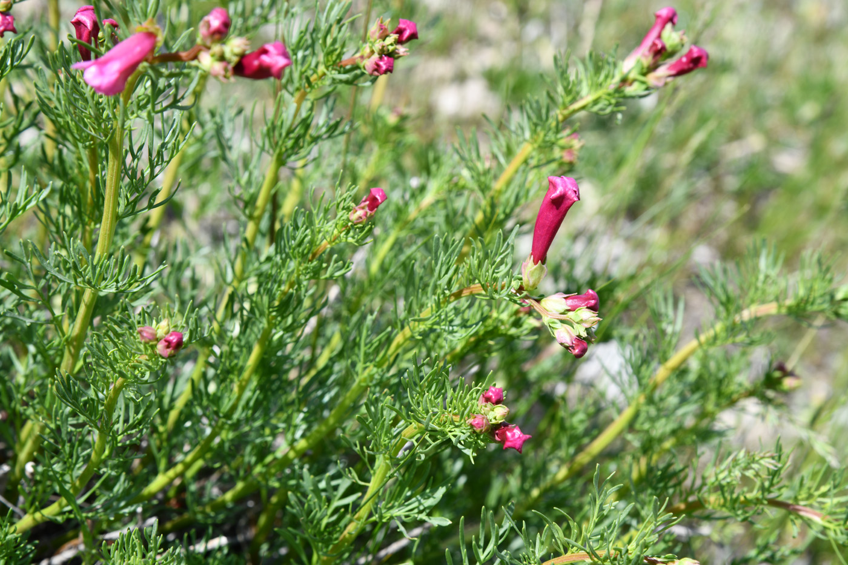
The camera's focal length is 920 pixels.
> I'm curious how long the flower bud near (552, 215) is. Use a full sentence.
Lengthwise, the flower bud near (552, 215) comes in at around 2.7 centimetres.
> What does the reddish stem near (177, 55) measure across? Use a full sentence.
Width-wise, the reddish stem near (177, 55) comes in at 0.2 centimetres.
> What's the depth to the reddish stem near (177, 55)? Use a full sentence.
From where the picture was taken, the reddish stem near (177, 55) is about 19.7 centimetres away.
> What depth would a depth sensor at the camera report for the flower bud near (552, 215)? Use a full sentence.
The estimated depth of the flower bud near (552, 215) from the camera is 21.6 centimetres.
